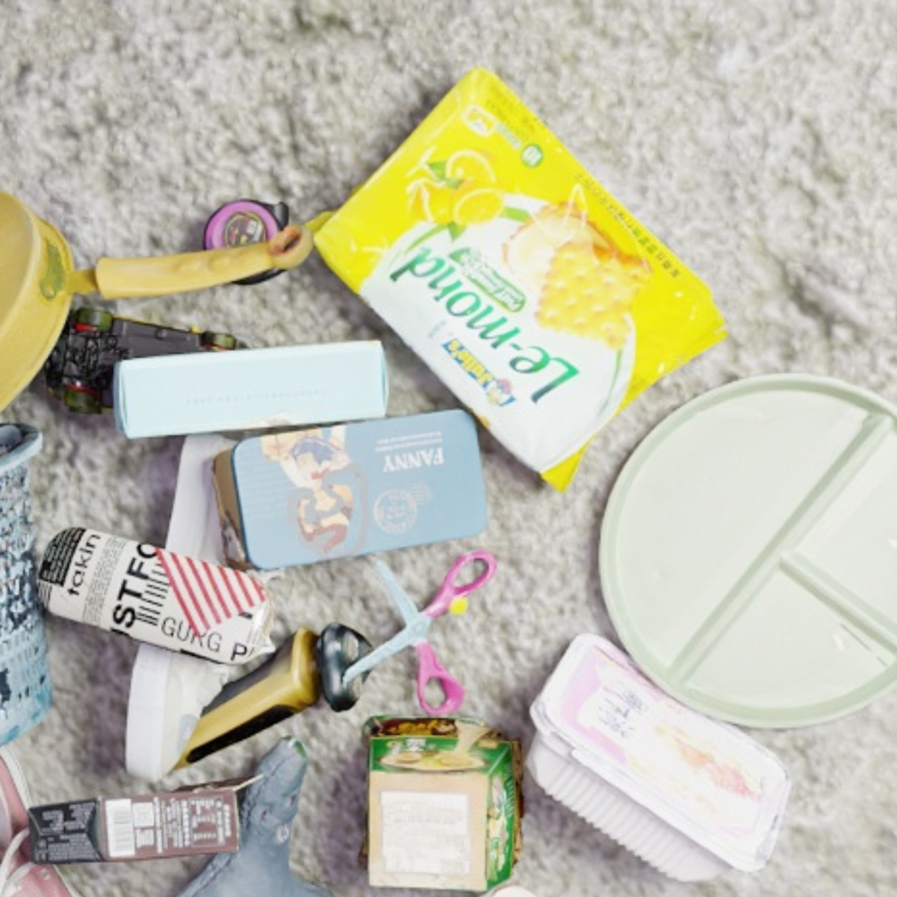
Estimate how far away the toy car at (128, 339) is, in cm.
121.0
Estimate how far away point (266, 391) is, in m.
1.132
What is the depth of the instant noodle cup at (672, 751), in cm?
114.8
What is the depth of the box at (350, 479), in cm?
115.4
